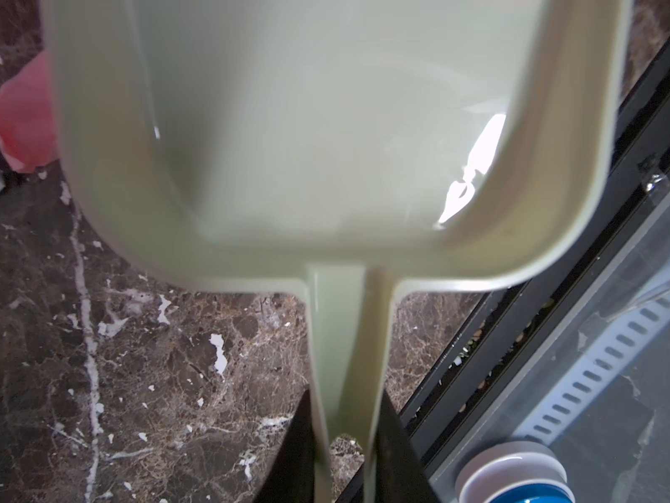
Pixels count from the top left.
Question: Going by depth from the camera, is point <61, 358> the nearer one relative to point <48, 143>?
Options: Yes | No
Answer: No

Question: Depth reading at point <191, 324>?
Options: 19 cm | 53 cm | 32 cm
Answer: 19 cm

Question: Could you check which is nearer to the camera, point <36, 221> or point <236, 472>?
Options: point <36, 221> | point <236, 472>
Answer: point <36, 221>

